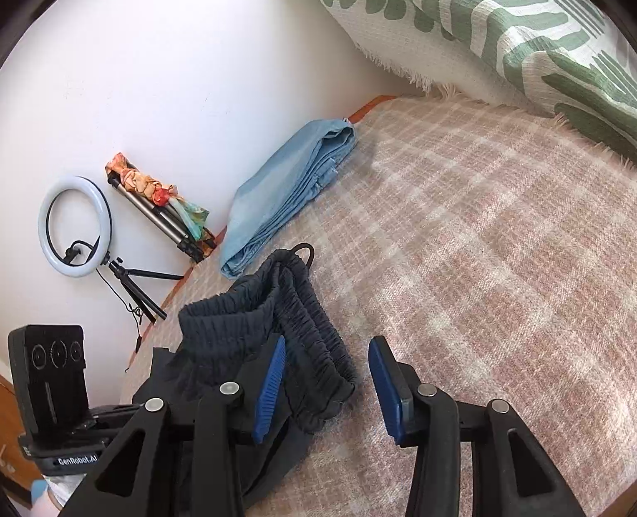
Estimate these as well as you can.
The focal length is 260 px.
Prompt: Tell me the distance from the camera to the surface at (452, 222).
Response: 17.4 centimeters.

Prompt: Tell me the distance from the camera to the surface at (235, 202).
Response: 46.0 centimeters.

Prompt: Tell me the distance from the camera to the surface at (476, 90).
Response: 23.6 centimeters.

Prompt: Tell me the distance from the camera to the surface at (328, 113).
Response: 48.7 centimeters.

